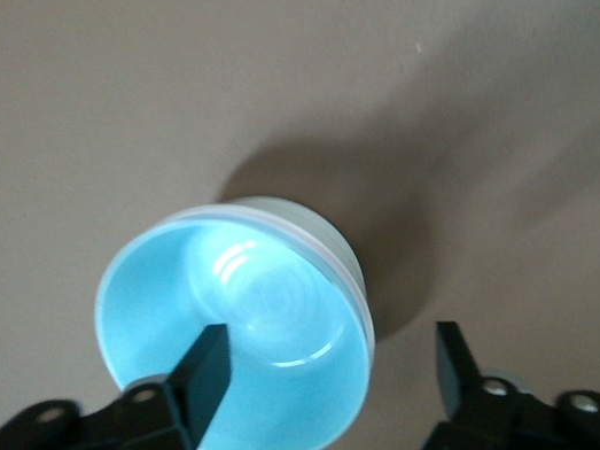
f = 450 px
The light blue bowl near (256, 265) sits 2.7 inches from the gripper's fingertips.
